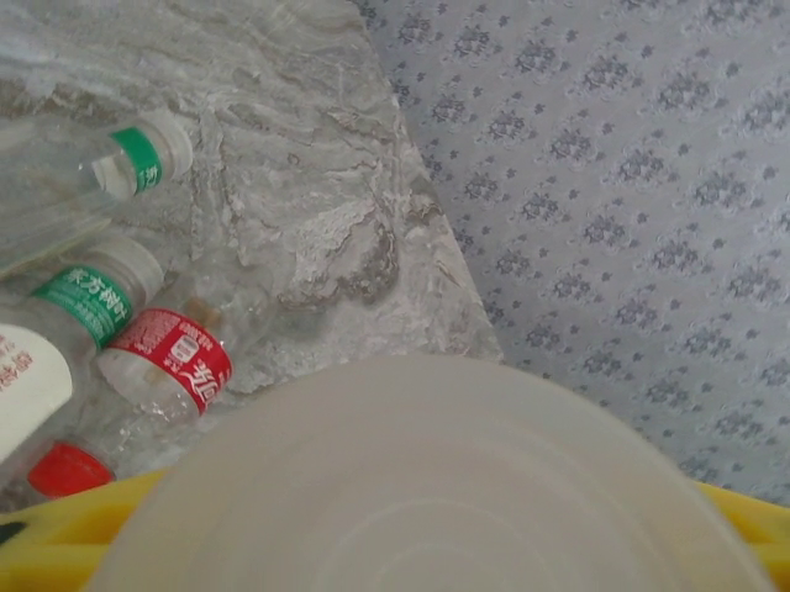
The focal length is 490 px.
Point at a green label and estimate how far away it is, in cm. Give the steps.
Pixel: (80, 289)
Edges: (73, 316), (105, 276)
Size in the image = sqrt((105 - 73)^2 + (316 - 276)^2) = 51 px
True size ≈ 2.5 cm
Distance = focal length * true size / size in the image = 490 * 2.5 / 51 = 24.0 cm
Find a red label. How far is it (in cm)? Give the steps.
Pixel: (166, 338)
Edges: (133, 322), (224, 385)
Size in the image = sqrt((224 - 133)^2 + (385 - 322)^2) = 111 px
True size ≈ 5.8 cm
Distance = focal length * true size / size in the image = 490 * 5.8 / 111 = 25.6 cm
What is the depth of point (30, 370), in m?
0.193
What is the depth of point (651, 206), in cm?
57.4
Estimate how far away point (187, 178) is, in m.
0.349
